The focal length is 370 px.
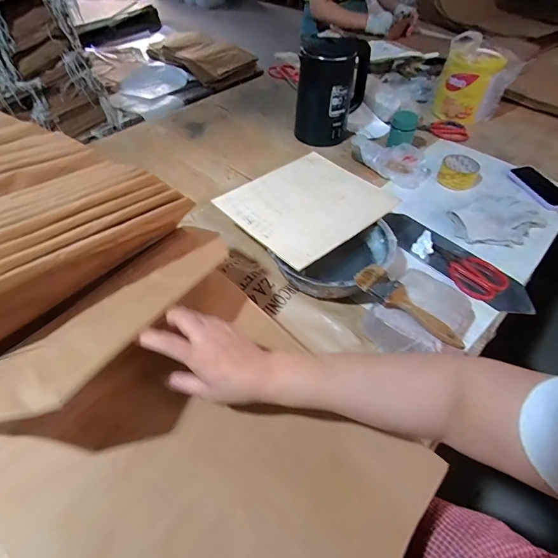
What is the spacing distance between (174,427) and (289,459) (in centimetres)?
13.8

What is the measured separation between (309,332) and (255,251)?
0.691 feet

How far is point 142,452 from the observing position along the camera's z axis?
1.284 ft

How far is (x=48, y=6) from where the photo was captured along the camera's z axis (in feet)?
5.90

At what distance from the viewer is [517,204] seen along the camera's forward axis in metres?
0.79

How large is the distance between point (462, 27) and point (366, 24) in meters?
0.52

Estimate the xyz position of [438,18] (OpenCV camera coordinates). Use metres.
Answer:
(0.873, -1.422, 2.004)

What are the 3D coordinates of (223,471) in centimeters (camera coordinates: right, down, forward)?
(-6.2, 21.4, 40.8)

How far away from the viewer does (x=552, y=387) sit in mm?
272

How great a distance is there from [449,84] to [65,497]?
1301mm

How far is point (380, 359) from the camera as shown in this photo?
0.38 m

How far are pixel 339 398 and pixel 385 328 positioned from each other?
20.3cm

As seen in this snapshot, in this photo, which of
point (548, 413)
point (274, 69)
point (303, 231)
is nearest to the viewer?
point (548, 413)

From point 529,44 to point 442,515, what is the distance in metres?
1.74

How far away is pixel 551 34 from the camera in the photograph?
145.8 centimetres

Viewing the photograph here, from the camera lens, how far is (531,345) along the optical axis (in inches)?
56.83

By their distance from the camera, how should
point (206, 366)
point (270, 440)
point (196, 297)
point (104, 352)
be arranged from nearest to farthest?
point (104, 352)
point (206, 366)
point (270, 440)
point (196, 297)

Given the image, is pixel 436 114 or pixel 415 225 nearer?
pixel 415 225

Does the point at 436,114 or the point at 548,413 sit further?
the point at 436,114

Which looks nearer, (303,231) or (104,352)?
(104,352)

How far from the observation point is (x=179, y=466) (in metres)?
0.40

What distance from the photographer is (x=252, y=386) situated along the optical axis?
0.38 meters

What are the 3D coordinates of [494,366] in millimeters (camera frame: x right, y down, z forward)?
(203, 82, 346)
